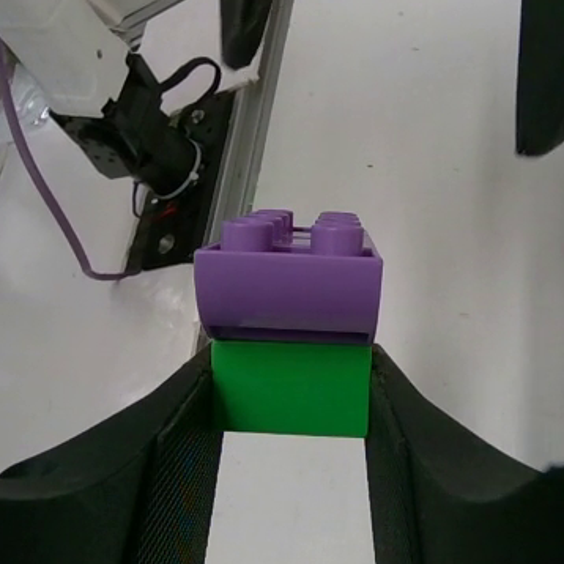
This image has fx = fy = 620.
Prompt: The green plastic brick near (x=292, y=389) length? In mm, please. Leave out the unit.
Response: 31

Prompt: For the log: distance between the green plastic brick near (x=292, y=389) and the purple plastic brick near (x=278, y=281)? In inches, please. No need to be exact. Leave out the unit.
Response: 1

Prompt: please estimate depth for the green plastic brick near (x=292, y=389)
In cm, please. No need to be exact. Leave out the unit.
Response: 12

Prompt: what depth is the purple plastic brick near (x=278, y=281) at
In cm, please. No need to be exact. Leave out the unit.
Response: 10

